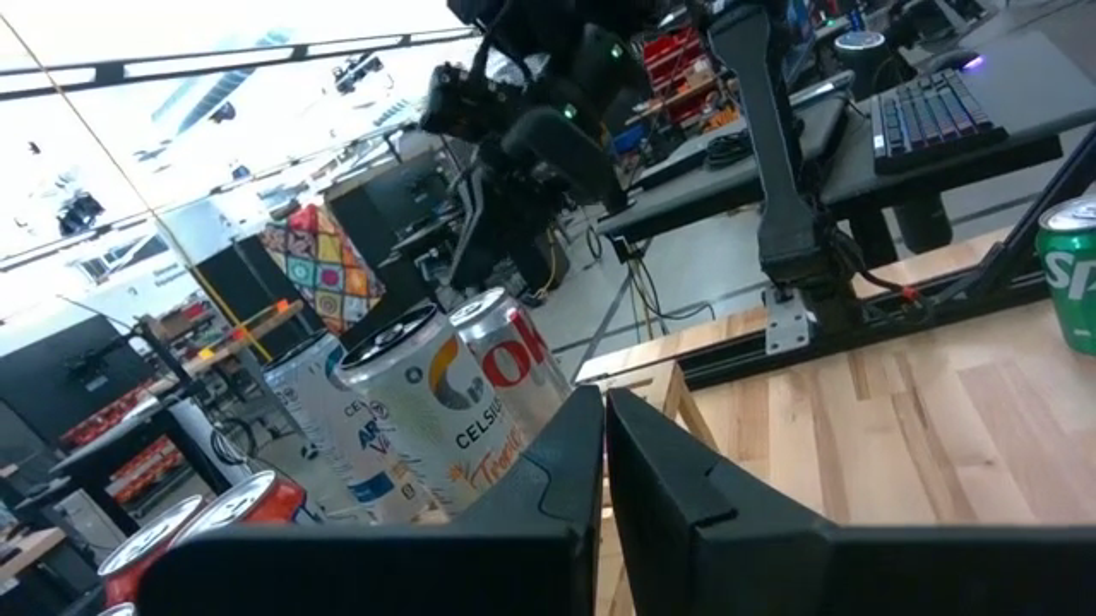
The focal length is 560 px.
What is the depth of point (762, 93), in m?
0.570
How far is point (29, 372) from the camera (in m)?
2.495
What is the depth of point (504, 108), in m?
0.357
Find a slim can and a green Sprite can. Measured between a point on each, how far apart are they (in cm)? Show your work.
Slim can: at (492, 322), depth: about 29.9 cm
Green Sprite can: at (1067, 221), depth: about 42.2 cm
Difference across the image: about 43.4 cm
Depth difference = 42.2 - 29.9 = 12.3 cm
Total distance = sqrt(difference across the image^2 + depth difference^2) = sqrt(43.4^2 + 12.3^2) = 45.1 cm
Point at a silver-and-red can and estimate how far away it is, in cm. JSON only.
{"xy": [134, 555], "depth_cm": 27.5}
